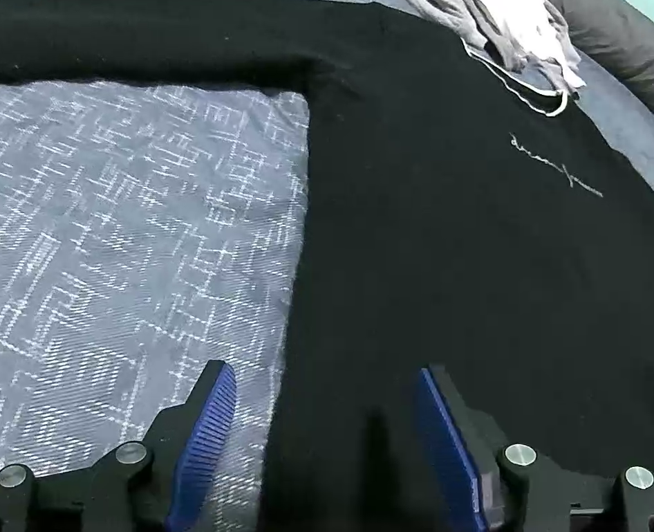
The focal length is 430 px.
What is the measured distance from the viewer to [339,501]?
135 millimetres

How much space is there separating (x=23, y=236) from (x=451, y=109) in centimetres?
29.4

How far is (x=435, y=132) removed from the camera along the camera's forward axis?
10.87 inches

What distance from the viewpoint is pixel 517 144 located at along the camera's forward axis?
332mm

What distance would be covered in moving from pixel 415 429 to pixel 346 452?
32 millimetres

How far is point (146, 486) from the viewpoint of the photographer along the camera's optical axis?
6.9 cm

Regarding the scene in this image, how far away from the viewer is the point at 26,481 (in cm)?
6.1

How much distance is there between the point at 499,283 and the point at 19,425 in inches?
9.37

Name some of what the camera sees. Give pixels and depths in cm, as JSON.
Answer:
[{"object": "bed", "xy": [45, 214], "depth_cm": 15.1}, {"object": "black sweater", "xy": [461, 214], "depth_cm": 24.5}]

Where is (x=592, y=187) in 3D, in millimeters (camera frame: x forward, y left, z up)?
(362, -264, 77)

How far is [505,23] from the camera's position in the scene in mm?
482

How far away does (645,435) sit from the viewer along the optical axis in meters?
0.214

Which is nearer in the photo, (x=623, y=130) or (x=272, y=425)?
(x=272, y=425)

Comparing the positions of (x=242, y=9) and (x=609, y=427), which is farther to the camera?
(x=242, y=9)

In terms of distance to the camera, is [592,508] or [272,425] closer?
[592,508]

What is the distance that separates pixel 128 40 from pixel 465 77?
0.290 metres

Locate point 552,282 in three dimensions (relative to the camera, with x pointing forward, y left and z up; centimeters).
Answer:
(25.0, -14.6, -1.1)

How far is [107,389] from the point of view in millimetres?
130
